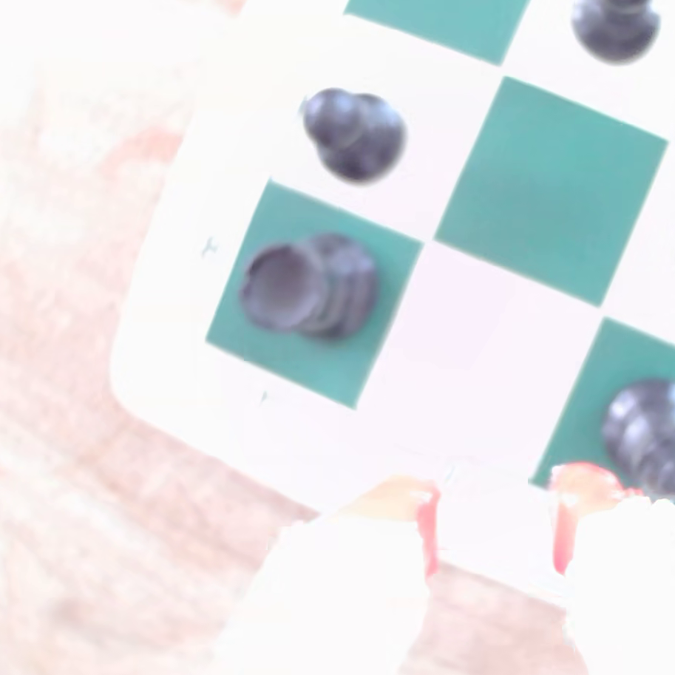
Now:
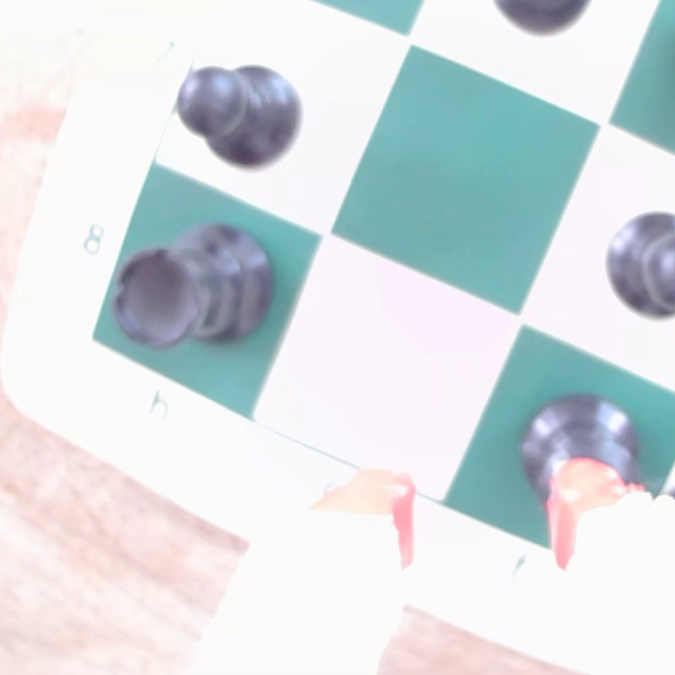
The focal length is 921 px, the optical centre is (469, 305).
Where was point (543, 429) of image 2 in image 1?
[619, 411]
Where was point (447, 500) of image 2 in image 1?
[535, 479]
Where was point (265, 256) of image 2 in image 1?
[373, 261]
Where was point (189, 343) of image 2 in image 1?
[299, 338]
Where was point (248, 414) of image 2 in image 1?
[351, 404]
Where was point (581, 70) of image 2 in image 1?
[651, 93]
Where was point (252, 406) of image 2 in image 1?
[356, 396]
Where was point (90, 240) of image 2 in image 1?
[207, 250]
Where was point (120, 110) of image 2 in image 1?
[234, 132]
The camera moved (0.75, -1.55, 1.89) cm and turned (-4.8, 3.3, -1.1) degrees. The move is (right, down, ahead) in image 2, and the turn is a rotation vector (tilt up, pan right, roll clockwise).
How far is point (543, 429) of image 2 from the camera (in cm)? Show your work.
Same point in image 1: (619, 411)
Lens distortion: small
Corrected for the turn = (619, 411) rotated by (4.8, -3.3, 1.1) degrees = (563, 335)
Disparity in y = 335 - 429 = -94 px
Pixels from centre = 335 - 305 = 30 px
Depth = (focal length * move down - pixels from centre * move ahead) / disparity = (921 * (-1.55) - 30 * 1.89) / (-94) = (-1427.55 - 56.7) / (-94) = -1484.25 / (-94) = 15.8 cm
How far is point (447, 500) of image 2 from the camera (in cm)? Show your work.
Same point in image 1: (535, 479)
Lens distortion: small
Corrected for the turn = (535, 479) rotated by (4.8, -3.3, 1.1) degrees = (479, 401)
Disparity in y = 401 - 500 = -99 px
Pixels from centre = 401 - 305 = 96 px
Depth = (focal length * move down - pixels from centre * move ahead) / disparity = (921 * (-1.55) - 96 * 1.89) / (-99) = (-1427.55 - 181.44) / (-99) = -1608.99 / (-99) = 16.3 cm
